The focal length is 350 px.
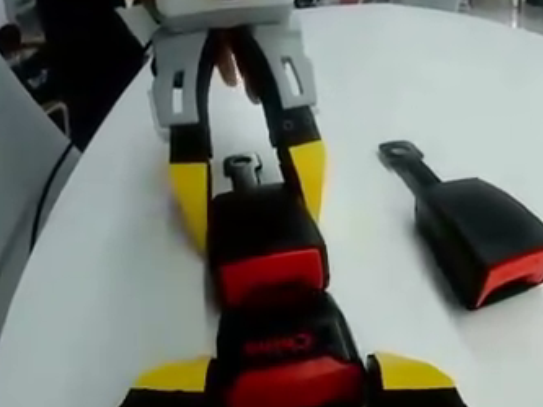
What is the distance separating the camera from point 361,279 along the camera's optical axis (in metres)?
0.167

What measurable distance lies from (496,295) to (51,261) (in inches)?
10.98

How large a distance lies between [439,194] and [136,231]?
0.196 meters

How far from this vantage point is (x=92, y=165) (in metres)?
0.341

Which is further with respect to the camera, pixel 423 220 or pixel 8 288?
pixel 8 288

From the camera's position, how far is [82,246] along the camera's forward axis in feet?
0.734

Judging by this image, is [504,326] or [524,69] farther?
[524,69]

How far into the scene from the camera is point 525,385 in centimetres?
9.9

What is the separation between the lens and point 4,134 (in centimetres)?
26.4

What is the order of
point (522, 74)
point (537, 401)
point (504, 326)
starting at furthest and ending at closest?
point (522, 74) > point (504, 326) > point (537, 401)

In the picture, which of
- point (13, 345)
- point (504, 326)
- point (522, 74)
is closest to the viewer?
point (504, 326)

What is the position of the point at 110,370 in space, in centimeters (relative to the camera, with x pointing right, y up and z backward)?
(-7.8, -8.0, -13.9)

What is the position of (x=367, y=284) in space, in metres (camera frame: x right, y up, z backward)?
(0.048, -0.040, -0.164)

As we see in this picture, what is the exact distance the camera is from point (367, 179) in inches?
9.48

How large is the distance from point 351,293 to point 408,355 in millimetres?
43

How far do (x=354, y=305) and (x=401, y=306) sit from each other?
23 mm

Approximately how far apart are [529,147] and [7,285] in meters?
0.475

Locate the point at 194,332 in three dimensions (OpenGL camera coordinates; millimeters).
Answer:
(-37, -62, -154)

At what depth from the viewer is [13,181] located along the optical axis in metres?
0.268

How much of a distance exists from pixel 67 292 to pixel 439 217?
0.221 metres

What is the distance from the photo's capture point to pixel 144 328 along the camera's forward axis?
160mm

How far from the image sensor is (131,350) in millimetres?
148
